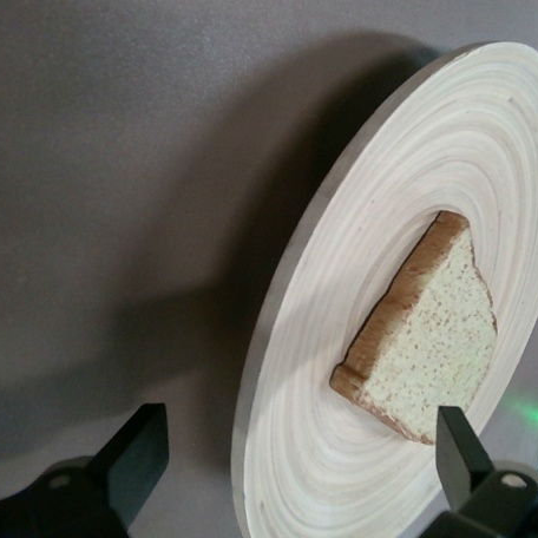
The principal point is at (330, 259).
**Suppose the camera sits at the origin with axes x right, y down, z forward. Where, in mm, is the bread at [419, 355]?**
(51, 55, 264)

